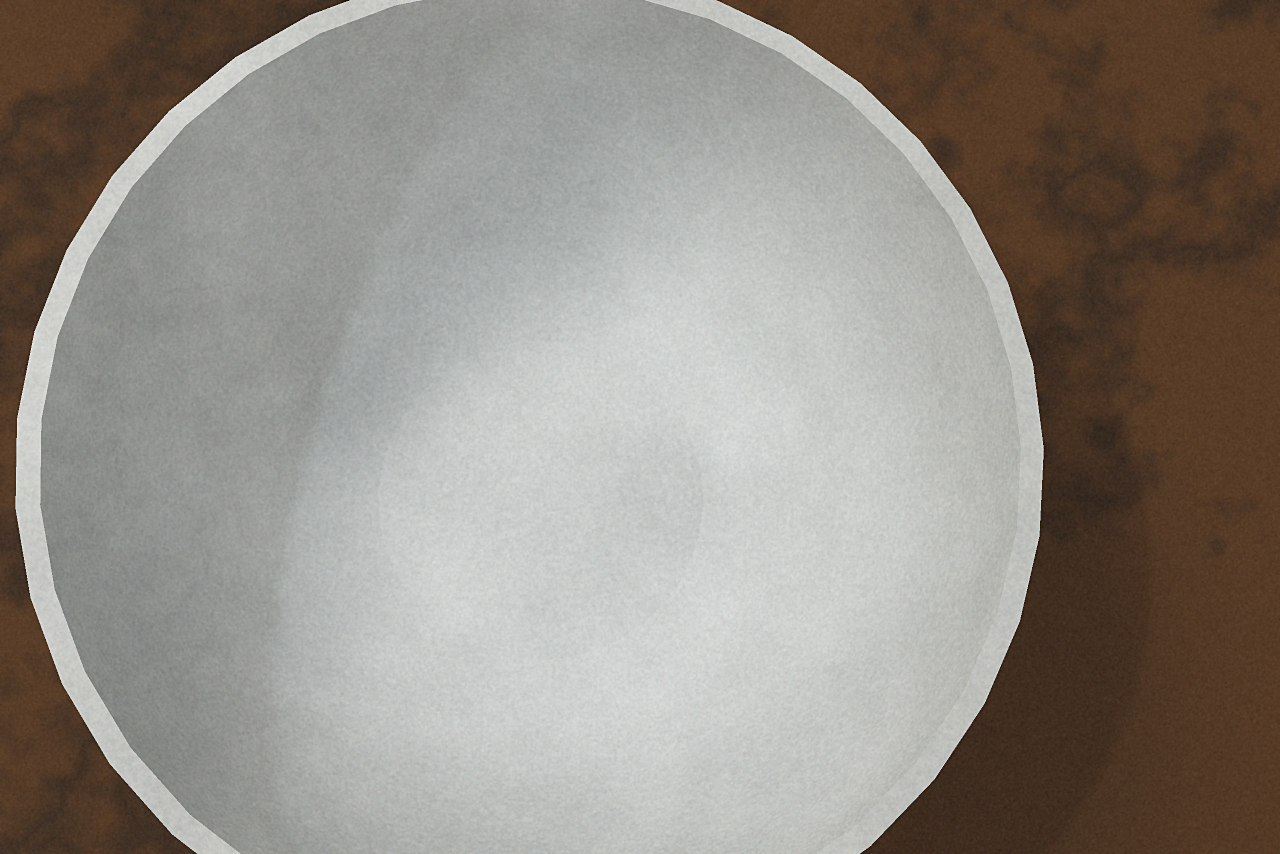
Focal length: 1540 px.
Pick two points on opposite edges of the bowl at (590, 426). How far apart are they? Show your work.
True size ≈ 13.0 cm
Edge pixels: (17, 426), (1040, 426)
Apparent size = 1040 - 17 = 1023 px
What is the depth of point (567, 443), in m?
0.244
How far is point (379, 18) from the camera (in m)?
0.208
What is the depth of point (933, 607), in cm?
21.2
